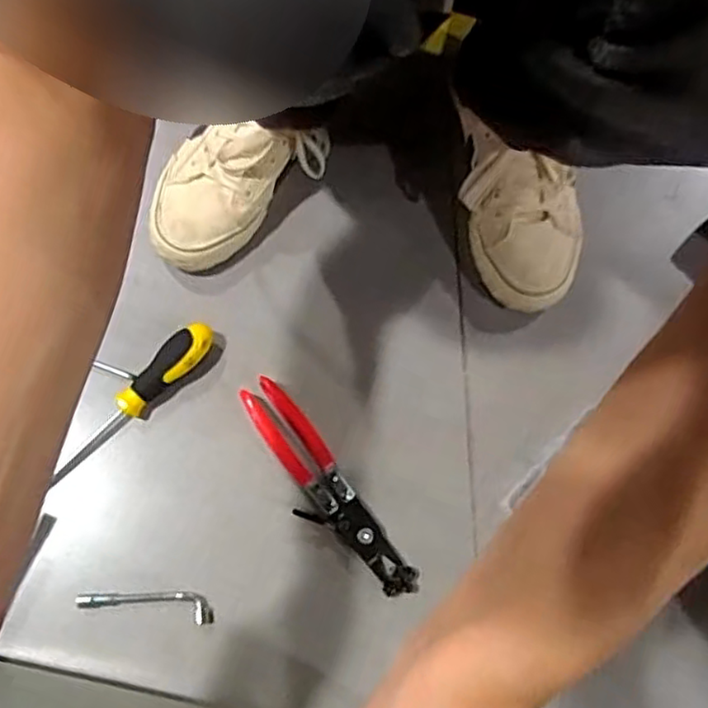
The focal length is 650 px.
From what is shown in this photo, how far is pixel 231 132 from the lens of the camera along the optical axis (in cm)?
58.6

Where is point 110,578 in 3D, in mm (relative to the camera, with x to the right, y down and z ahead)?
(-208, 191, 522)

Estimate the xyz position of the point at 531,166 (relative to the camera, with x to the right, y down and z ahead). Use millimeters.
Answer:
(154, -162, 599)

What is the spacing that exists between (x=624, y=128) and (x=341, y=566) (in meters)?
0.381

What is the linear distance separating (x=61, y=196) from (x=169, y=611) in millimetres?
373

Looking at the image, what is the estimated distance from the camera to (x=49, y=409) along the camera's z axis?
269 mm

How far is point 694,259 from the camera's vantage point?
0.656 meters

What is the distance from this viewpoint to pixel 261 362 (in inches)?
23.10

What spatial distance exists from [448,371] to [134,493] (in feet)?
1.000

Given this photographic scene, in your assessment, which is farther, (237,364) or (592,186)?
(592,186)

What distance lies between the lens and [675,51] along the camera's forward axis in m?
0.287

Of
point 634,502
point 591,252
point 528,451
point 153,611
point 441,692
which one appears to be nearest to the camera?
point 441,692

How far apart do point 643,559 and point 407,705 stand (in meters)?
0.083

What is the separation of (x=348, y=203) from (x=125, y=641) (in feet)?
1.460

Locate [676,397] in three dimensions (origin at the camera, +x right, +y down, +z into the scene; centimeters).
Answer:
(10.5, 1.5, 22.1)

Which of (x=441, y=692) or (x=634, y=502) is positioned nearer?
(x=441, y=692)

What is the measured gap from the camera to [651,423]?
22.0cm

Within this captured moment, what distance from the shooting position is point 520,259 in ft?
1.953

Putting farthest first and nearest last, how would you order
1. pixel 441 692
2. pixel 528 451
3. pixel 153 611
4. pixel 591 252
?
pixel 591 252
pixel 528 451
pixel 153 611
pixel 441 692

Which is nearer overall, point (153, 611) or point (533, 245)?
point (153, 611)

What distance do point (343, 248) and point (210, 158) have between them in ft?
0.476

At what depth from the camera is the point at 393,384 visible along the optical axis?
1.969 feet

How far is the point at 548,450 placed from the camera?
1.908ft
